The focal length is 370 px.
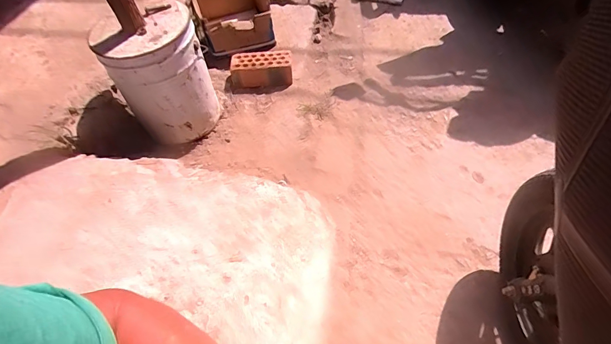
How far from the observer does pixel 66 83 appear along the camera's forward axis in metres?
1.226

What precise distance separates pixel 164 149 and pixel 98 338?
3.203 ft

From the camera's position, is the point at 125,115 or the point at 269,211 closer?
the point at 269,211

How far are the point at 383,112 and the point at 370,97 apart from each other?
10.4cm

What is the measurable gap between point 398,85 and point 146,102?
945mm

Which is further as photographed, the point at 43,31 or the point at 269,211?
the point at 43,31

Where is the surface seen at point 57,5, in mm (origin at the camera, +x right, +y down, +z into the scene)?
(-1037, -696, 1564)

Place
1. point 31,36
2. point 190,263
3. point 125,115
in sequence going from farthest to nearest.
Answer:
point 31,36 → point 125,115 → point 190,263

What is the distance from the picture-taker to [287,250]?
0.969 meters

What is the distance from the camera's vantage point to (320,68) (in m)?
1.590

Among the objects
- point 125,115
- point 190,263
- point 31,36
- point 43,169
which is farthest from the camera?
point 31,36

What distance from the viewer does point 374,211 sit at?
3.619ft

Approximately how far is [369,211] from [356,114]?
0.432 meters

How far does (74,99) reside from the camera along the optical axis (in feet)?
3.894

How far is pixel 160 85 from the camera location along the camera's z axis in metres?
1.057

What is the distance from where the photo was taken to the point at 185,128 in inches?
47.59

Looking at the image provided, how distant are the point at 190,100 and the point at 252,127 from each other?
25.3 cm

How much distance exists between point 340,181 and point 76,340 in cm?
92.1

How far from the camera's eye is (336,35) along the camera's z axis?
5.812ft

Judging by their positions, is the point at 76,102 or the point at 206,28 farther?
the point at 206,28

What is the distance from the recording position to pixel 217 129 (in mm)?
1309

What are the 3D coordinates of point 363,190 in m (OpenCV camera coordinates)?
(0.179, 0.056, 1.152)

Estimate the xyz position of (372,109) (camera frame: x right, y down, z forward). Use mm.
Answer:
(250, -233, 1397)
